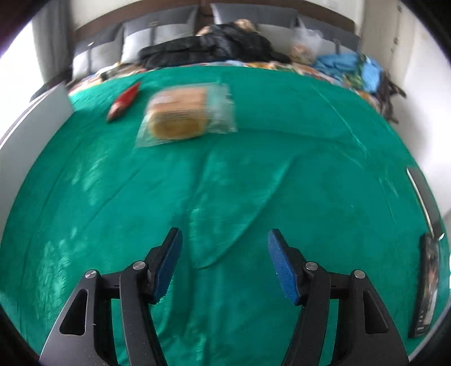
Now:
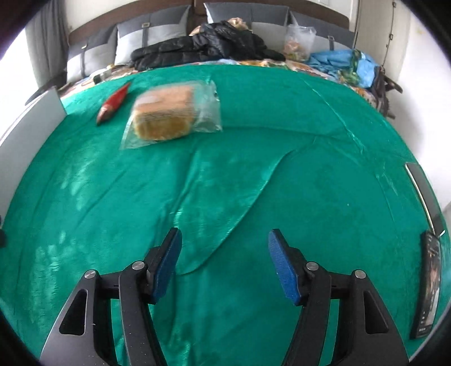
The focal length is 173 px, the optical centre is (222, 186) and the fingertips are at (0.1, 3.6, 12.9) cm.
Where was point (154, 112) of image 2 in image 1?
[170, 112]
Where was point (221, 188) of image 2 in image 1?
[235, 188]
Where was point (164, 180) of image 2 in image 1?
[180, 178]
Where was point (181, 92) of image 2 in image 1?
[196, 94]
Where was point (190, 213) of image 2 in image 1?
[207, 210]
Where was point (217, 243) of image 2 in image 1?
[232, 239]
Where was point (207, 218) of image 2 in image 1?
[222, 215]
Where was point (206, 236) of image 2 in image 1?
[222, 232]
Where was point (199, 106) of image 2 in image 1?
[213, 108]
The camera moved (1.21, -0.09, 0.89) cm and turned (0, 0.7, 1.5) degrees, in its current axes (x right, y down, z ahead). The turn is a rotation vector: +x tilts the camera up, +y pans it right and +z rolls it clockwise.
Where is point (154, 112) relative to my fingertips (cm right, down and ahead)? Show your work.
Same point in image 1: (170, 112)
Lens distortion: too large to triangulate
Depth by eye ≈ 18.0 cm
Right of the camera ≈ -8.1 cm
Down from the camera ≈ -8.7 cm
From the fingertips = (right, down, depth) - fingertips = (-8.1, -8.7, 18.0) - (0.1, 3.6, 12.9) = (-8.2, -12.3, 5.1) cm
Would closing now pinch that exact spot? no
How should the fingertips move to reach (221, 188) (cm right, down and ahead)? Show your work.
Same point in image 1: (235, 188)
Lens distortion: small
With the camera's turn undone = (235, 188) rotated by (0, -0.7, -1.5) degrees = (233, 188)
Disparity in x = 233 - 221 = 12 px
Pixels from centre = 233 - 222 = 11 px
Depth = (focal length · move right - pixels from centre · move ahead) / disparity = (173 · 1.21 - 11 · 0.89) / 12 = (209.33 - 9.79) / 12 = 199.54 / 12 = 16.6 cm
Right of the camera = (x - centre x) · depth / focal length = (221 - 222) · 16.6 / 173 = -0.1 cm
Down from the camera = (y - centre y) · depth / focal length = (188 - 186) · 16.6 / 173 = 0.2 cm
From the fingertips = (right, down, depth) - fingertips = (-0.1, 0.2, 16.6) - (0.1, 3.6, 12.9) = (-0.2, -3.4, 3.7) cm
Would closing now pinch that exact spot? no
